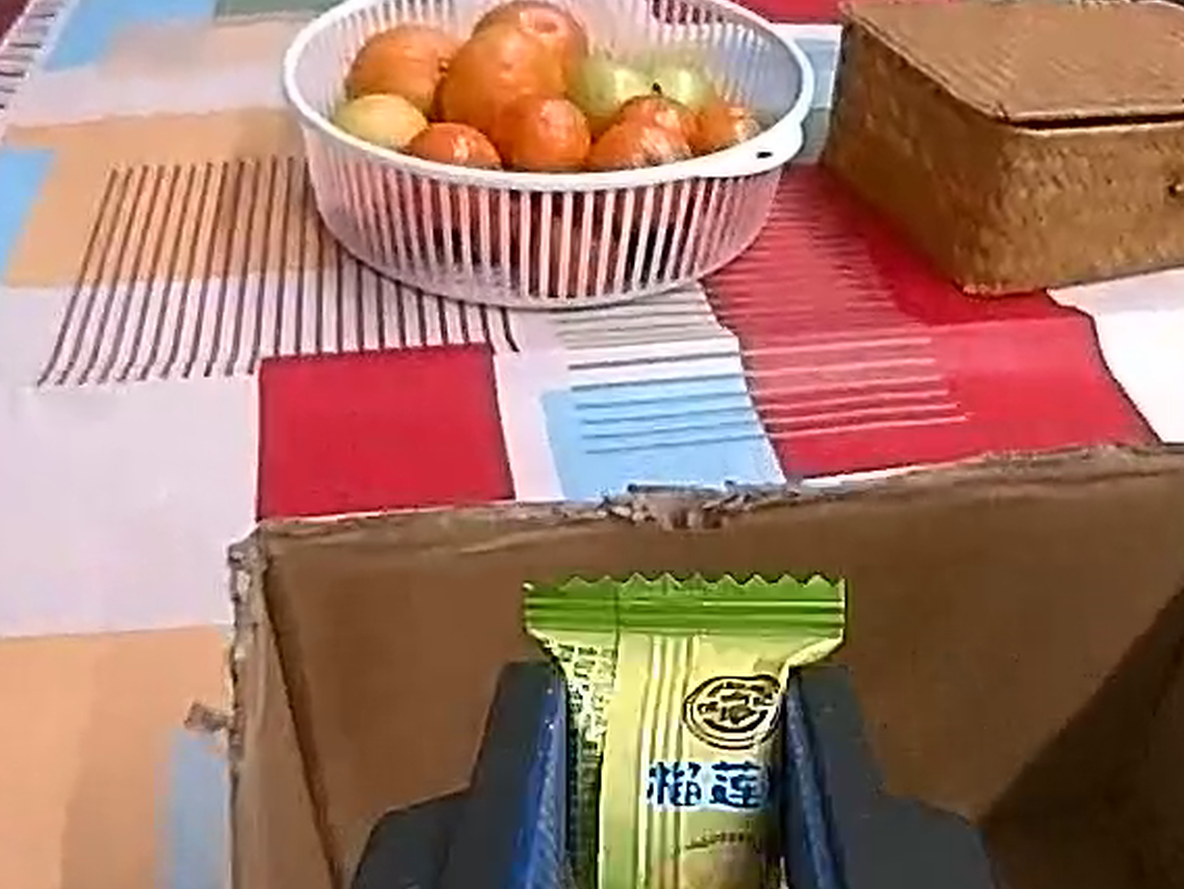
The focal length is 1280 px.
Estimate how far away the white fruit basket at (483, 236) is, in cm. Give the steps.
Physical size ~ 21.7 cm
Edge pixels: (304, 137), (800, 137)
Size in the image = 800 - 304 = 496 px
Distance = focal length * physical size / size in the image = 1280 * 21.7 / 496 = 56.0 cm
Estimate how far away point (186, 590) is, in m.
0.41
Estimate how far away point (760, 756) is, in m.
0.11
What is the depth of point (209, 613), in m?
0.41
